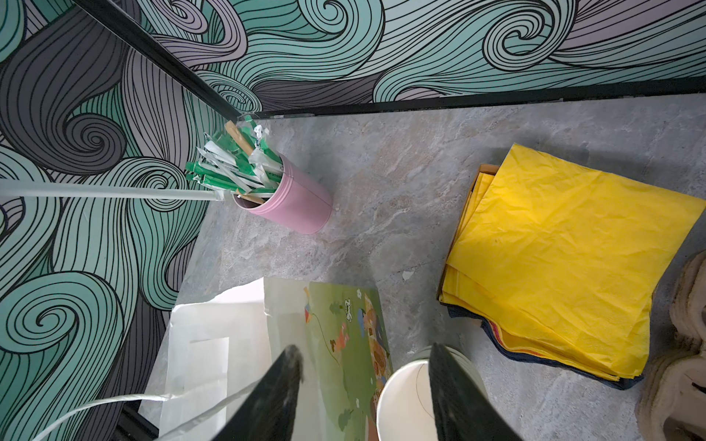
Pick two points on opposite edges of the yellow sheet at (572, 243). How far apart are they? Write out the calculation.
True size: about 23.0 cm
Edge pixels: (535, 351), (597, 171)
Apparent size = sqrt((597 - 535)^2 + (351 - 171)^2) = 190 px
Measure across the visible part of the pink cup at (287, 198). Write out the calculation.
True size: about 9.7 cm
Edge pixels: (271, 220), (306, 174)
Apparent size = sqrt((306 - 271)^2 + (220 - 174)^2) = 58 px
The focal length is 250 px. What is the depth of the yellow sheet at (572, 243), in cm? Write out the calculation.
Depth = focal length * true size / apparent size = 250 * 23.0 / 190 = 30.3 cm
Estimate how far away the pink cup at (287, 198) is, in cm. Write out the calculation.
Depth = focal length * true size / apparent size = 250 * 9.7 / 58 = 41.8 cm
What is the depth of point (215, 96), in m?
0.693
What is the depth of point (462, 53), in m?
0.421
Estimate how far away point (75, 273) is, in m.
0.489
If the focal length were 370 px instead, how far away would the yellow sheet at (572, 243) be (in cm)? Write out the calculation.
Depth = focal length * true size / apparent size = 370 * 23.0 / 190 = 44.8 cm
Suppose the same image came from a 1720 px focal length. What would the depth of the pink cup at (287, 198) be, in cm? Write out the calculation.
Depth = focal length * true size / apparent size = 1720 * 9.7 / 58 = 287.7 cm
